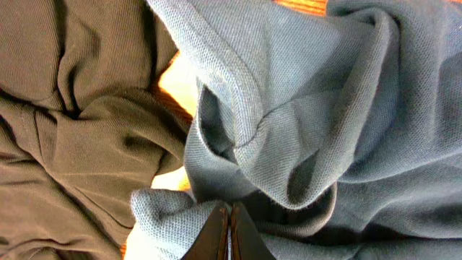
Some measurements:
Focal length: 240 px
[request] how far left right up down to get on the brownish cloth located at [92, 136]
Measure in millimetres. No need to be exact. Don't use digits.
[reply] eighty-one millimetres to the left; nine millimetres up
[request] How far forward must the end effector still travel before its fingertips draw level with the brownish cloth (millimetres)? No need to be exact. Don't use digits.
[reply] fifty millimetres
